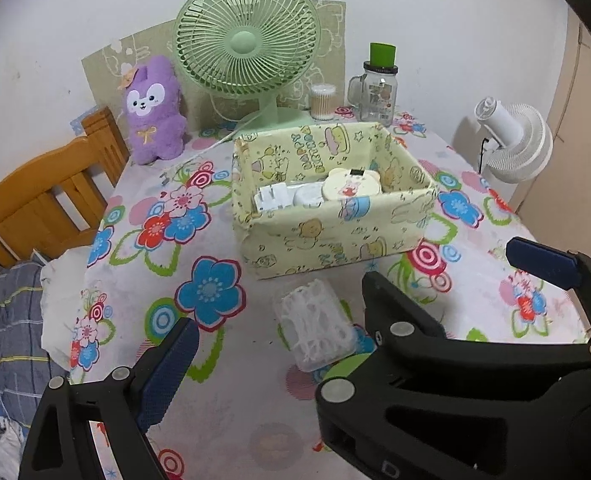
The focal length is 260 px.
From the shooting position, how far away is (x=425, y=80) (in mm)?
569

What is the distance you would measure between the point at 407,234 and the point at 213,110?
1.654ft

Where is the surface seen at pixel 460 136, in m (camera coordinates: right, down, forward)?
(0.596, -0.378, 0.742)

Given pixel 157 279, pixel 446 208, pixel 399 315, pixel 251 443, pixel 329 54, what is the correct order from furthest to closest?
pixel 329 54 → pixel 446 208 → pixel 157 279 → pixel 251 443 → pixel 399 315

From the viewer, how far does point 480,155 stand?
2.046ft

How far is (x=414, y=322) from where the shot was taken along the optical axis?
71 millimetres

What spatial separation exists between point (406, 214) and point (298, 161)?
0.544ft

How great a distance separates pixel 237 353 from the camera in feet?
0.755

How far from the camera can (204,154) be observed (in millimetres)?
472

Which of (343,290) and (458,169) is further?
(458,169)

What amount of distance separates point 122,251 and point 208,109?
0.380 metres

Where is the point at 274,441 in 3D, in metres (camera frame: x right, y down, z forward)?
(-0.018, 0.174, 0.174)

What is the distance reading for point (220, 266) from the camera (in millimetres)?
297

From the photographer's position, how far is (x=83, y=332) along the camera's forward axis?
0.780 ft

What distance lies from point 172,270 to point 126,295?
0.074 meters

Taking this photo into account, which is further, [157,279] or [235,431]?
[157,279]

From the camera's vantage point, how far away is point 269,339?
23.9 cm
